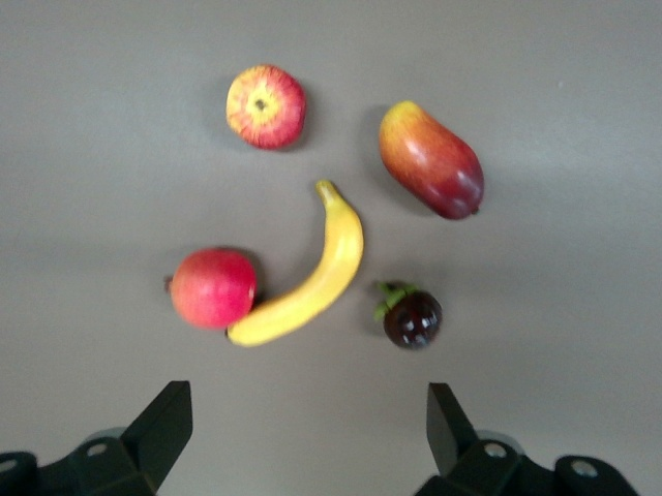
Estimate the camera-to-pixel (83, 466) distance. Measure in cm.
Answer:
Approximately 9.8 centimeters.
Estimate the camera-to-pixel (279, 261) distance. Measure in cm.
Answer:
Approximately 42.3 centimeters.
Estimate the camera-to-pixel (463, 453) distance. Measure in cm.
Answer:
Approximately 11.0 centimeters.
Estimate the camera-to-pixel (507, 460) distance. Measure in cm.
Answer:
Approximately 10.0 centimeters.
